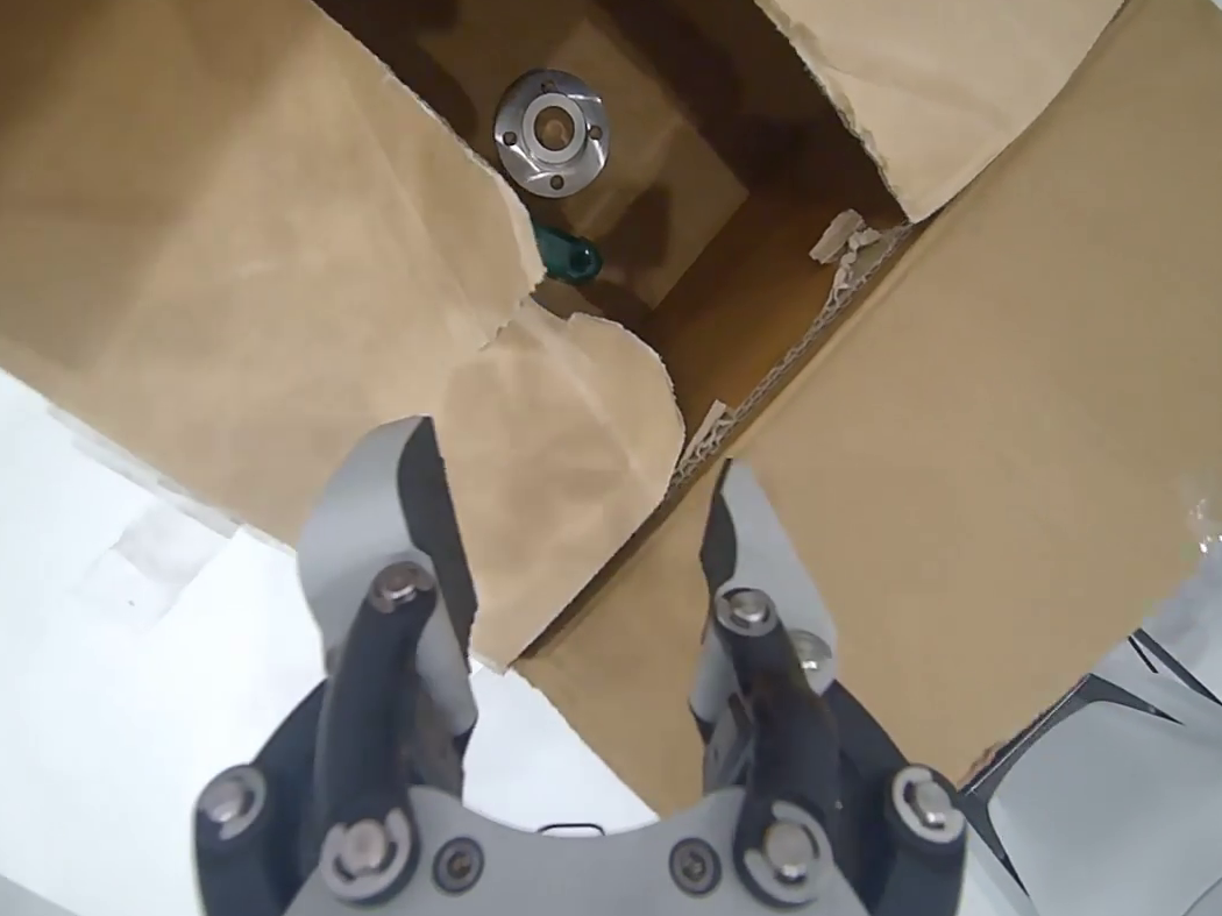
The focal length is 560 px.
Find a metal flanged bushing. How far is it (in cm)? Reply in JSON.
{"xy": [548, 120], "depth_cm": 26.9}
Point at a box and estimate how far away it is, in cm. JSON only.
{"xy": [150, 175], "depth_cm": 12.4}
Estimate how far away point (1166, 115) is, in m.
0.14
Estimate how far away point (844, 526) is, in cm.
16.1
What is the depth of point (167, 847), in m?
0.38
